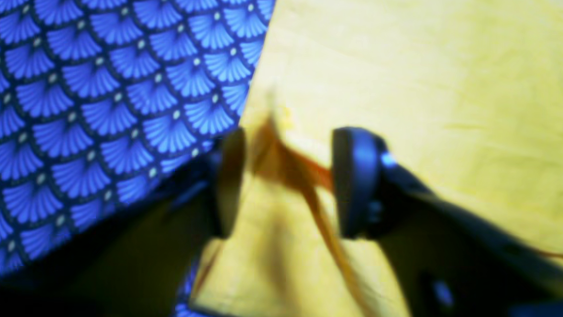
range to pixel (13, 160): 16 centimetres
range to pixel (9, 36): 17 centimetres
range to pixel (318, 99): 20 centimetres
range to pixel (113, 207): 16 centimetres
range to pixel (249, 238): 17 centimetres
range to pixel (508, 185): 21 centimetres
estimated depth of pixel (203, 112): 18 centimetres
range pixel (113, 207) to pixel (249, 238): 8 centimetres
